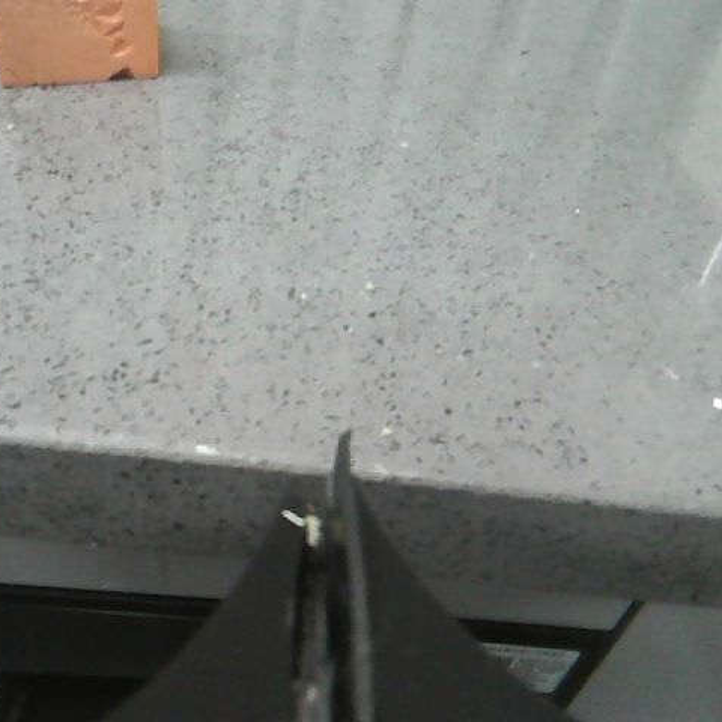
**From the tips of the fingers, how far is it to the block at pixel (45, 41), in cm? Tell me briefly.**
Around 24.5 centimeters, I'd say.

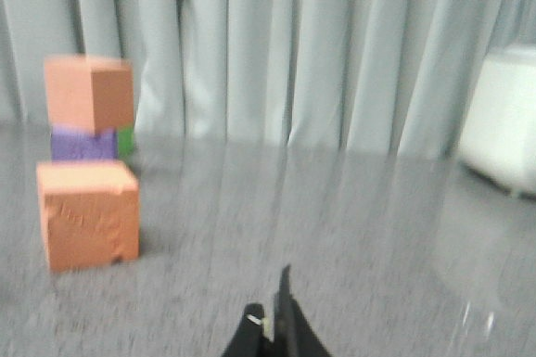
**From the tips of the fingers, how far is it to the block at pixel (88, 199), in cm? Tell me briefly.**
Around 24.4 centimeters, I'd say.

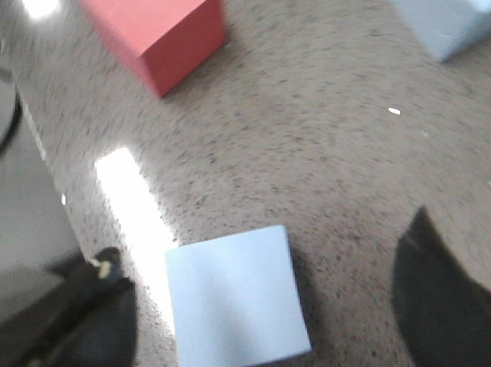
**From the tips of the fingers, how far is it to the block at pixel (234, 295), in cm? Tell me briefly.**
Around 8.6 centimeters, I'd say.

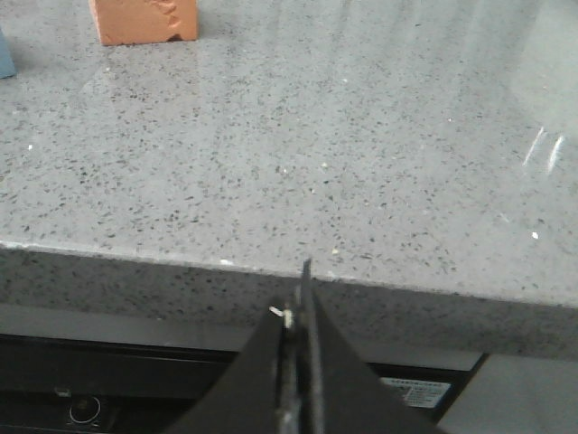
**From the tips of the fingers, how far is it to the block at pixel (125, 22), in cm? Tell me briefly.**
Around 24.6 centimeters, I'd say.

